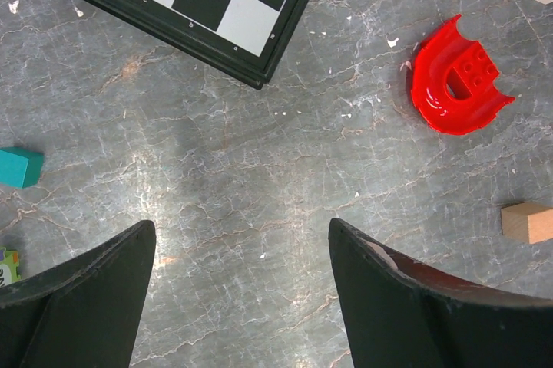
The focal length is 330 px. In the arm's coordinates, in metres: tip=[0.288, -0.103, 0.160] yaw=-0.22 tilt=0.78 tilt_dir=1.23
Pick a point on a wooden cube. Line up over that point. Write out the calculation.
Wooden cube: at (528, 218)
Going straight down, the gripper lands at: (222, 188)
Offset right in the picture ≈ 0.286 m
Offset up in the picture ≈ -0.031 m
Picture right, in the arm's axes = (cos(yaw), sin(yaw)) = (cos(-0.22), sin(-0.22)) = (0.976, -0.218)
Picture up, in the arm's axes = (-sin(yaw), cos(yaw)) = (0.218, 0.976)
Move = offset right · picture right + offset up · picture up = 0.286 · (0.976, -0.218) + (-0.031) · (0.218, 0.976) = (0.272, -0.093) m
Target = tip + move = (0.288, -0.103) + (0.272, -0.093) = (0.560, -0.196) m
Distance to move = √(0.272² + (-0.093)²) = 0.287 m
Lined up before moving (within 0.02 m)? 0.287 ≥ 0.02, so no
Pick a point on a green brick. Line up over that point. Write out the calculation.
Green brick: at (16, 162)
Going straight down, the gripper lands at: (222, 188)
Offset right in the picture ≈ -0.156 m
Offset up in the picture ≈ 0.025 m
Picture right, in the arm's axes = (cos(yaw), sin(yaw)) = (cos(-0.22), sin(-0.22)) = (0.976, -0.218)
Picture up, in the arm's axes = (-sin(yaw), cos(yaw)) = (0.218, 0.976)
Move = offset right · picture right + offset up · picture up = -0.156 · (0.976, -0.218) + 0.025 · (0.218, 0.976) = (-0.147, 0.058) m
Target = tip + move = (0.288, -0.103) + (-0.147, 0.058) = (0.141, -0.045) m
Distance to move = √((-0.147)² + 0.058²) = 0.158 m
Lined up before moving (within 0.02 m)? 0.158 ≥ 0.02, so no
